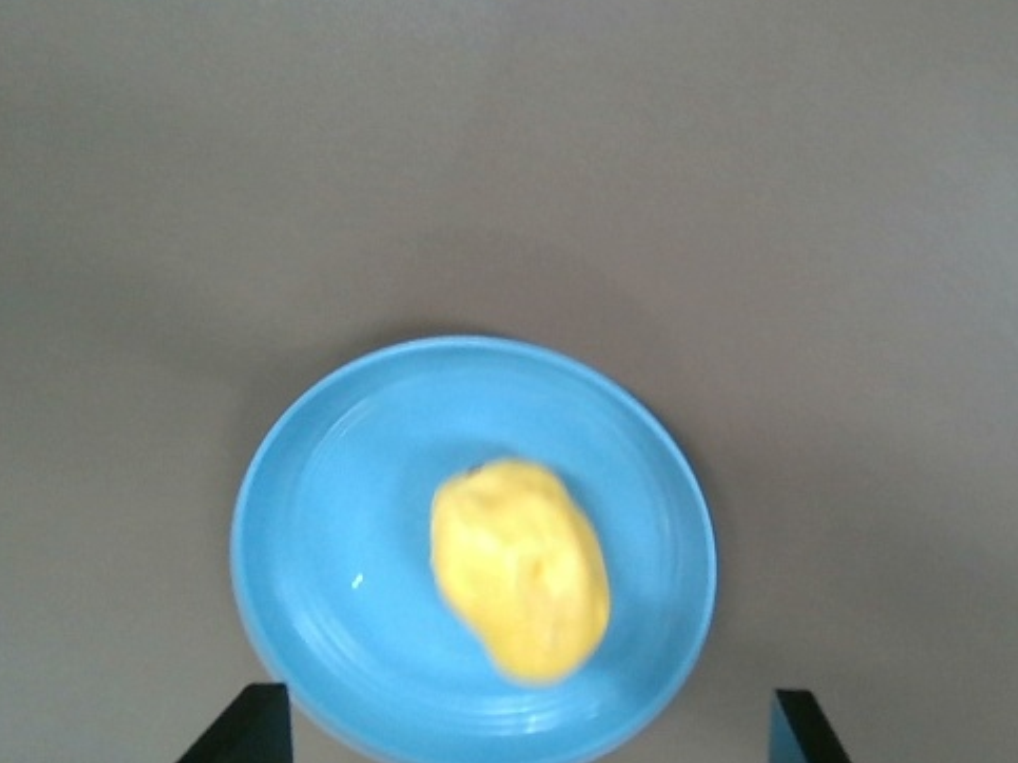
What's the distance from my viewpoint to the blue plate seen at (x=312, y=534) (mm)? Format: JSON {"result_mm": 345}
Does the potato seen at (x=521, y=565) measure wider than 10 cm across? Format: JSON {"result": false}
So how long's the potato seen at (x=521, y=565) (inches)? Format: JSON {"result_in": 3.4}
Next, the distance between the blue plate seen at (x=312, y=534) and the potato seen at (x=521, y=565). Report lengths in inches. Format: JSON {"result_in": 4.2}
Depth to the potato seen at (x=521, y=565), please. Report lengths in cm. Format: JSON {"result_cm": 29.3}
